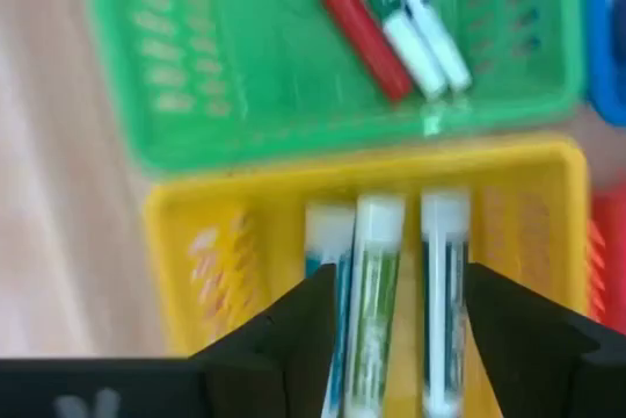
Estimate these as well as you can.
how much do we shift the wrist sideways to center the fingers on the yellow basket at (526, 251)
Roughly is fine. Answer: right 4 centimetres
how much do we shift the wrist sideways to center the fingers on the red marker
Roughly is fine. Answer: left 1 centimetre
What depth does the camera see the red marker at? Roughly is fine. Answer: 13 centimetres
